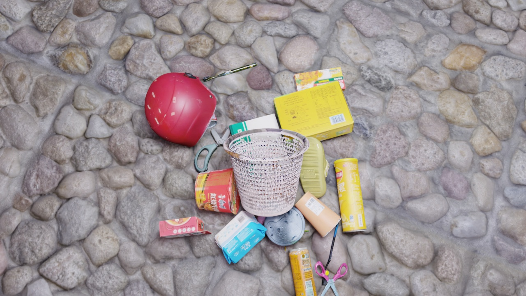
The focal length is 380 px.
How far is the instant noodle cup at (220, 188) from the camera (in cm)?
108.9
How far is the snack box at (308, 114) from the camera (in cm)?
115.2
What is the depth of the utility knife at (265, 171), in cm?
115.9
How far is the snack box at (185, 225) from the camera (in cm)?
106.5
